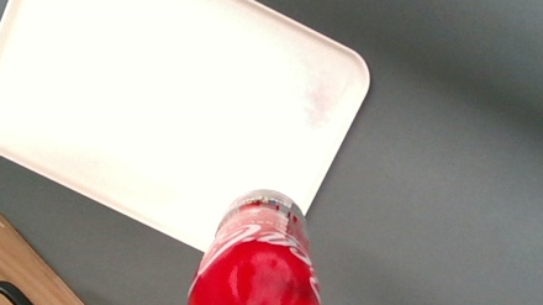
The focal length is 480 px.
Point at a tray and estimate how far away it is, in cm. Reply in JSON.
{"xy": [138, 83], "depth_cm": 50.4}
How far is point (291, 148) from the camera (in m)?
0.517
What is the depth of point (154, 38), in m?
0.496
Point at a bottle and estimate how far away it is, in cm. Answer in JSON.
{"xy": [254, 290], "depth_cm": 14.2}
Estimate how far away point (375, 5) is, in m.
0.493
